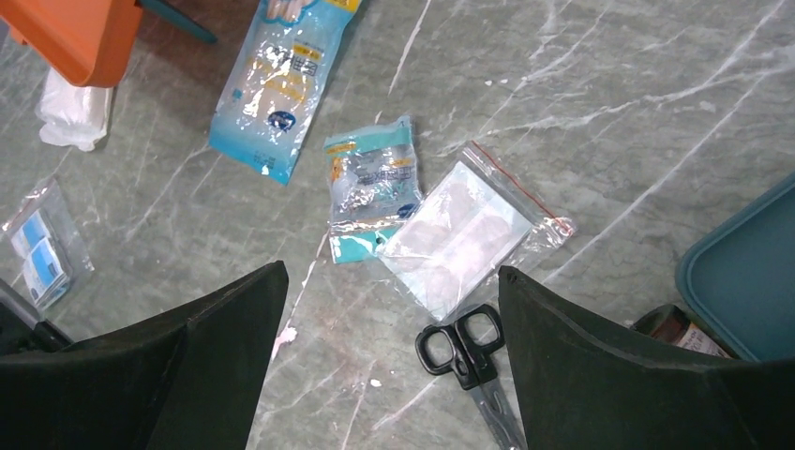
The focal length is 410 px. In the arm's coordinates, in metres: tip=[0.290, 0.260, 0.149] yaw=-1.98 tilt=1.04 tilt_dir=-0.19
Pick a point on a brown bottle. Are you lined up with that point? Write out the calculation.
Brown bottle: at (684, 333)
Going straight down, the gripper lands at: (465, 275)
Offset right in the image: about 0.115 m
Offset up in the image: about -0.030 m
Image right, in the arm's axes = (cos(yaw), sin(yaw)) = (cos(-1.98), sin(-1.98)) = (-0.398, -0.917)
Image up, in the arm's axes = (-sin(yaw), cos(yaw)) = (0.917, -0.398)
Move = offset right * image right + offset up * image up = 0.115 * (-0.398, -0.917) + (-0.030) * (0.917, -0.398) = (-0.073, -0.094) m
Target = tip + move = (0.290, 0.260) + (-0.073, -0.094) = (0.217, 0.166) m
Distance to move = sqrt((-0.073)^2 + (-0.094)^2) = 0.119 m
Lined up (within 0.02 m)? 0.119 >= 0.02, so no
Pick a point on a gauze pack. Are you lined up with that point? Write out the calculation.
Gauze pack: at (70, 112)
Going straight down, the gripper lands at: (465, 275)
Offset right in the image: about -0.394 m
Offset up in the image: about 0.162 m
Image right, in the arm's axes = (cos(yaw), sin(yaw)) = (cos(-1.98), sin(-1.98)) = (-0.398, -0.917)
Image up, in the arm's axes = (-sin(yaw), cos(yaw)) = (0.917, -0.398)
Move = offset right * image right + offset up * image up = -0.394 * (-0.398, -0.917) + 0.162 * (0.917, -0.398) = (0.305, 0.297) m
Target = tip + move = (0.290, 0.260) + (0.305, 0.297) = (0.595, 0.557) m
Distance to move = sqrt(0.305^2 + 0.297^2) = 0.426 m
Lined up (within 0.02 m)? 0.426 >= 0.02, so no
